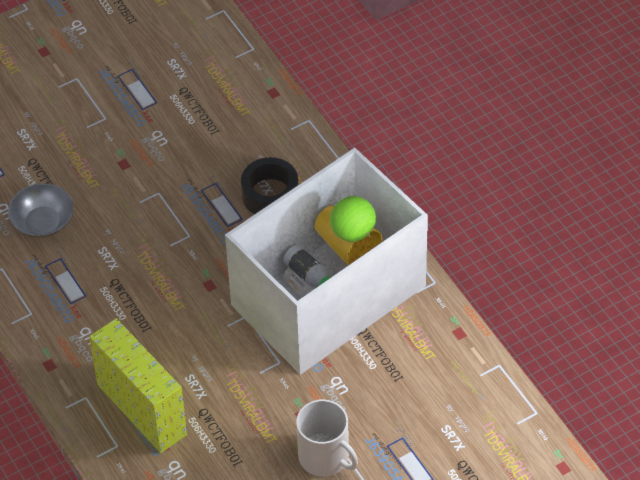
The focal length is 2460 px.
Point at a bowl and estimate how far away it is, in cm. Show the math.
Location: (40, 210)
Opposite edges: (20, 230), (61, 189)
Apparent size = sqrt((61 - 20)**2 + (230 - 189)**2) = 58 px
Actual size ~ 11.2 cm
Distance = focal length * actual size / apparent size = 2460 * 11.2 / 58 = 475.0 cm
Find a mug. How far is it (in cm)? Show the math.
Location: (324, 439)
Opposite edges: (298, 443), (347, 432)
Apparent size = sqrt((347 - 298)**2 + (443 - 432)**2) = 50 px
Actual size ~ 8.9 cm
Distance = focal length * actual size / apparent size = 2460 * 8.9 / 50 = 437.9 cm
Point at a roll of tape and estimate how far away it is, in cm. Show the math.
Location: (263, 173)
Opposite edges: (242, 196), (289, 164)
Apparent size = sqrt((289 - 242)**2 + (196 - 164)**2) = 57 px
Actual size ~ 11.1 cm
Distance = focal length * actual size / apparent size = 2460 * 11.1 / 57 = 479.1 cm
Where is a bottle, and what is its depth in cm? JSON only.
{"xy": [306, 266], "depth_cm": 446.4}
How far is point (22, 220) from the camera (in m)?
4.644
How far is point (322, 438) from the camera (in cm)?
435.4
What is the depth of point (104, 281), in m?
4.568
